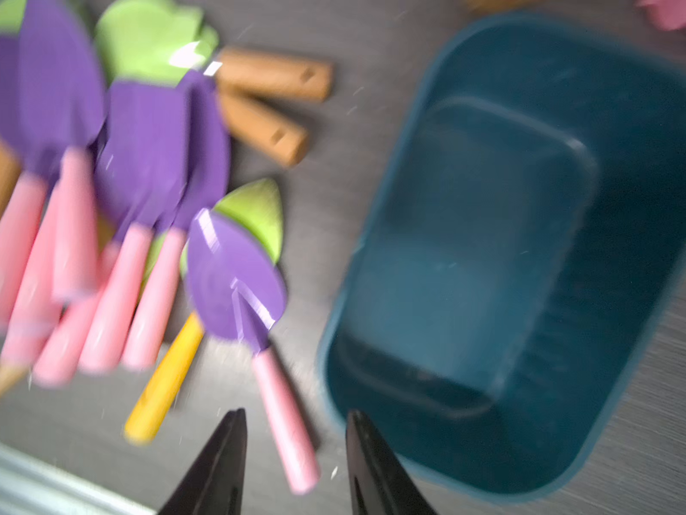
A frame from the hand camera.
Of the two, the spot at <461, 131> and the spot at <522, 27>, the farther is the spot at <461, 131>.
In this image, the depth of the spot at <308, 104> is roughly 0.22 meters.
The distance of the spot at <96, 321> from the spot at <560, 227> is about 0.34 meters.
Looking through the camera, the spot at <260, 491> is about 0.25 meters away.
